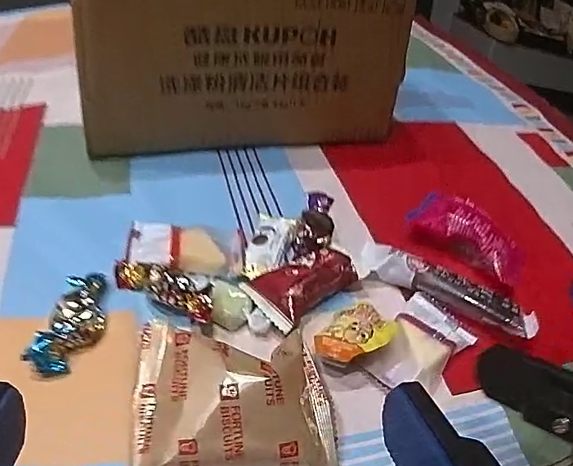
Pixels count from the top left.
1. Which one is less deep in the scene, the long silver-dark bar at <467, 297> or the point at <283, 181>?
the long silver-dark bar at <467, 297>
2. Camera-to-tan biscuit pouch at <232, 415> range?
approx. 16.8 cm
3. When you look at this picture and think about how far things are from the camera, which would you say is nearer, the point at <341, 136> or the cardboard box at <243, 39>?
the cardboard box at <243, 39>
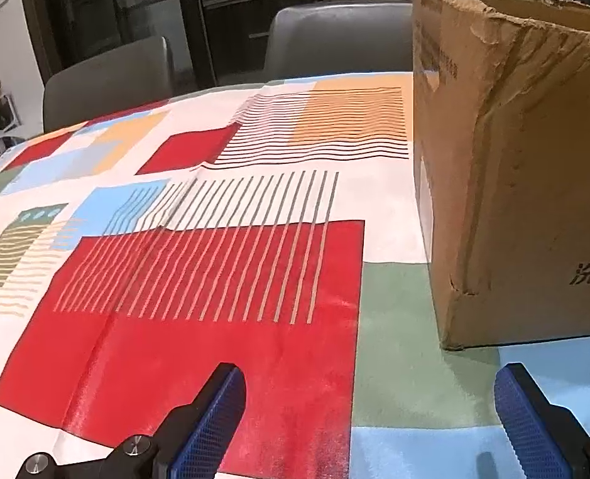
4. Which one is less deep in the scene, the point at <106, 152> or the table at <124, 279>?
the table at <124, 279>
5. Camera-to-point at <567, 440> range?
approx. 6.4 cm
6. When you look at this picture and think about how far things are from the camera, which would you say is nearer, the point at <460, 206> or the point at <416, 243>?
the point at <460, 206>
